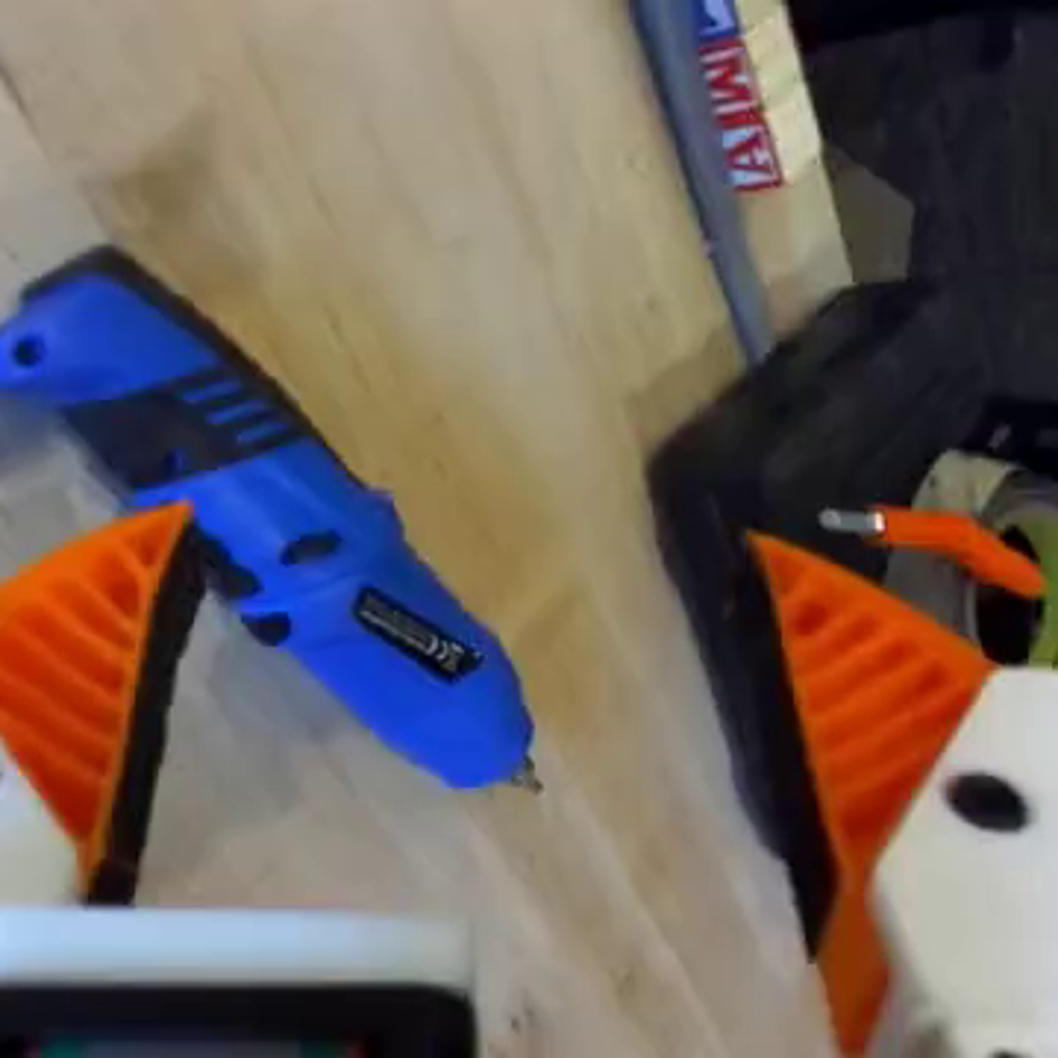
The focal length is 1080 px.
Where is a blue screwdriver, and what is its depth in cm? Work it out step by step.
Pixel: (268, 530)
Endpoints: (223, 597), (343, 468)
Size in pixels = sqrt((343 - 223)**2 + (597 - 468)**2) = 176 px
True size ~ 4.6 cm
Distance from the camera = focal length * true size / size in pixels = 1080 * 4.6 / 176 = 28.2 cm
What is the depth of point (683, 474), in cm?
41.2
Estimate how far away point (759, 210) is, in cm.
45.3
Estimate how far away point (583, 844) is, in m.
0.43
